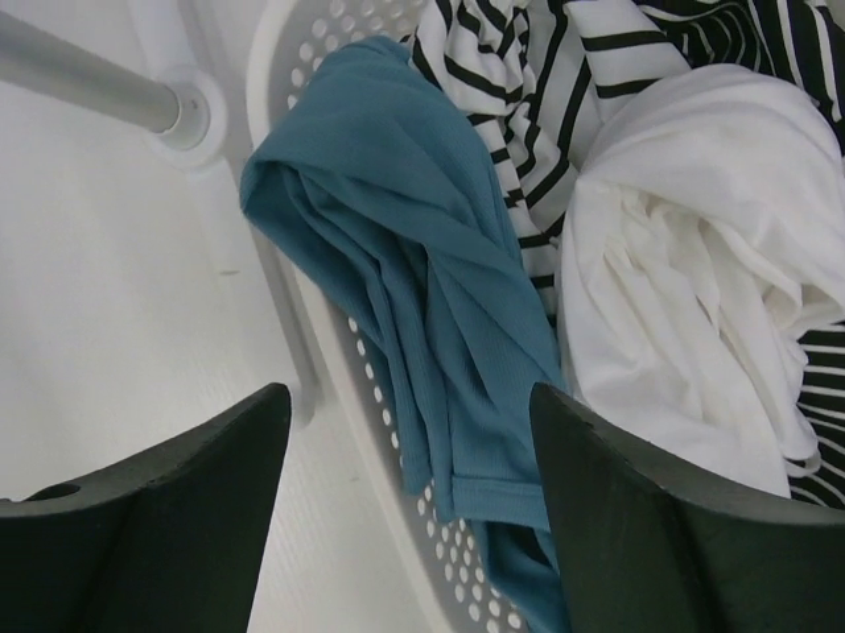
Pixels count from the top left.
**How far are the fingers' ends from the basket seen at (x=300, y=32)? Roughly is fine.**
The distance from the fingertips to the basket seen at (x=300, y=32) is 0.17 m.

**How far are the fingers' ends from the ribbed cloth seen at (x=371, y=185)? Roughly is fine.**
The distance from the fingertips to the ribbed cloth seen at (x=371, y=185) is 0.08 m.

